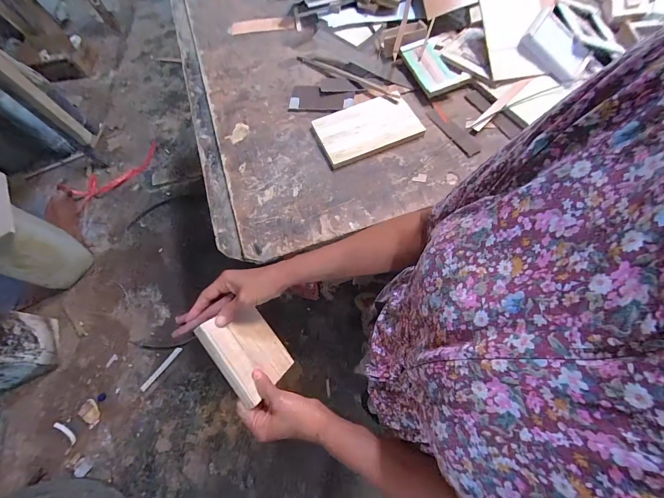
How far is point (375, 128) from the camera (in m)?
0.722
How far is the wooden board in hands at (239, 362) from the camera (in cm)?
42.8
